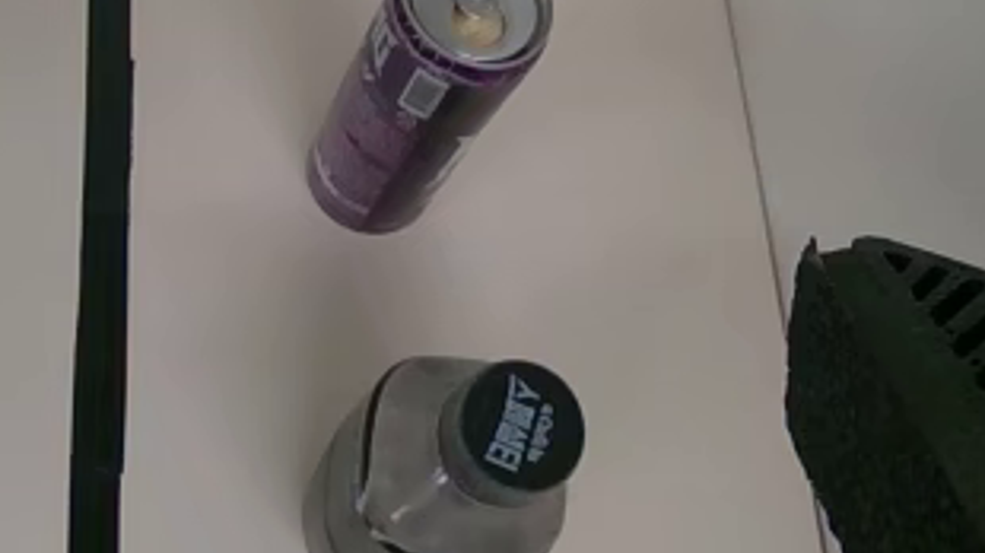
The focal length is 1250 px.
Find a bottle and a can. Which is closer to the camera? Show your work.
Bottle: at (433, 494), depth ~ 37.1 cm
Can: at (462, 23), depth ~ 42.1 cm
Comparison: 37.1 < 42.1
Answer: bottle
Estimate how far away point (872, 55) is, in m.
0.551
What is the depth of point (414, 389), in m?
0.390
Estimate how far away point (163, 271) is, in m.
0.511
